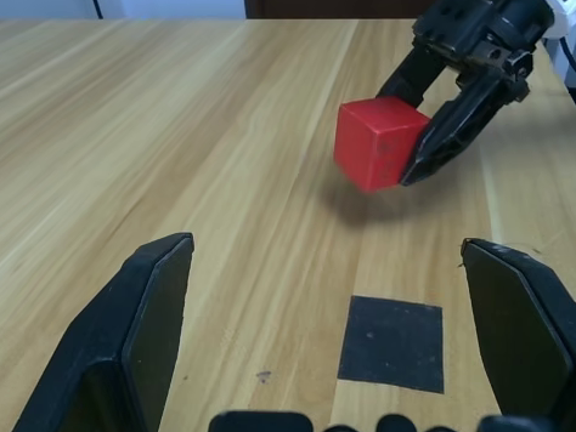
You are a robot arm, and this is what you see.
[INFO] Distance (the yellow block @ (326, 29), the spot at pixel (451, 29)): Not in view.
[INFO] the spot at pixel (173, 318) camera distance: 102 millimeters.
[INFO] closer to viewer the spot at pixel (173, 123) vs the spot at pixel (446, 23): The spot at pixel (446, 23).
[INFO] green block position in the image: Can't see any green block.
